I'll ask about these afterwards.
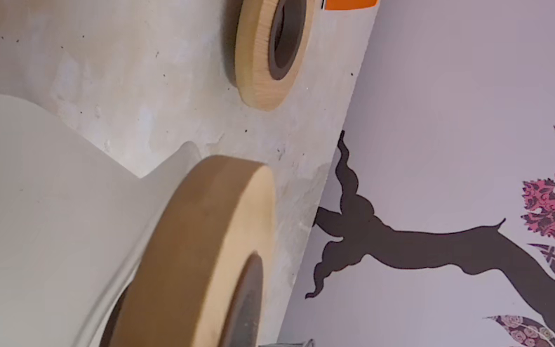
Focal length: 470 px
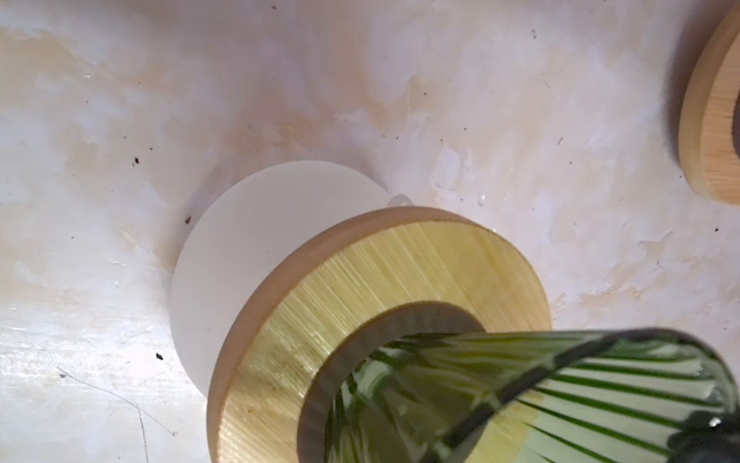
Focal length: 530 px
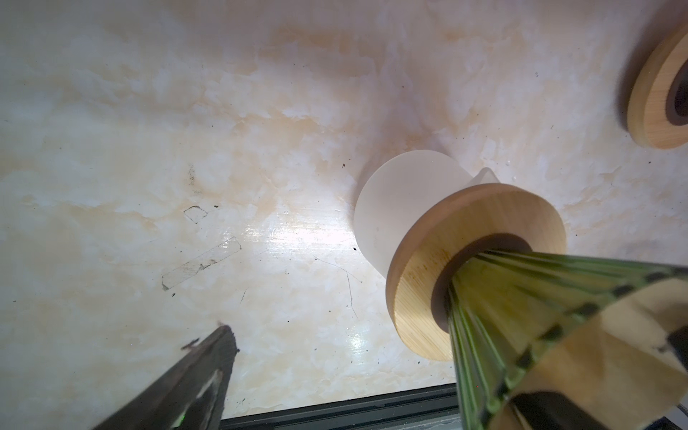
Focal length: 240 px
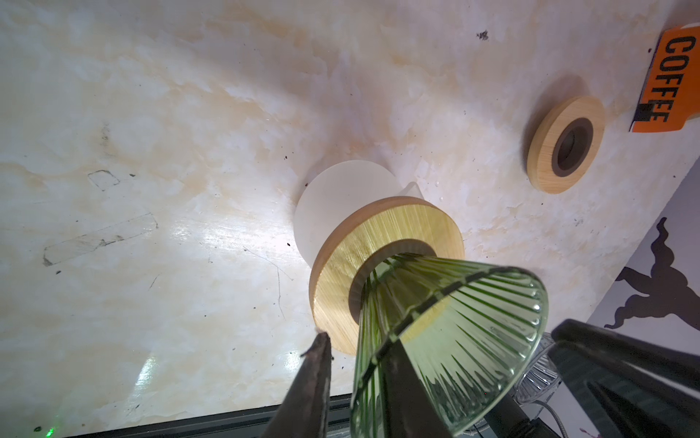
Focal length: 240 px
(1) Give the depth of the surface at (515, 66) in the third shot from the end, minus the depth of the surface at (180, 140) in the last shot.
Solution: 8.3 centimeters
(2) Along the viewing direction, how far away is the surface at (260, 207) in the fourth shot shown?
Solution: approx. 19.9 centimeters
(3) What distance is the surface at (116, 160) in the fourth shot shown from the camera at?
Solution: approx. 15.6 centimeters
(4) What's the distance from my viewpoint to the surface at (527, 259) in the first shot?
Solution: approx. 73.8 centimeters
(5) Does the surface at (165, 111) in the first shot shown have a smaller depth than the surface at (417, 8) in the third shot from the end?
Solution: no
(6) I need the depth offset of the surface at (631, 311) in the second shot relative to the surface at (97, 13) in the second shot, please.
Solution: approx. 17.2 centimeters
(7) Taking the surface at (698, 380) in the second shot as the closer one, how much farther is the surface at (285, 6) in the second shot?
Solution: approx. 8.1 centimeters
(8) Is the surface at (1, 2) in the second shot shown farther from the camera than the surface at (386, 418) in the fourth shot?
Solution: yes
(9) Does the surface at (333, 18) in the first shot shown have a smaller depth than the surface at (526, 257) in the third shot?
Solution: no
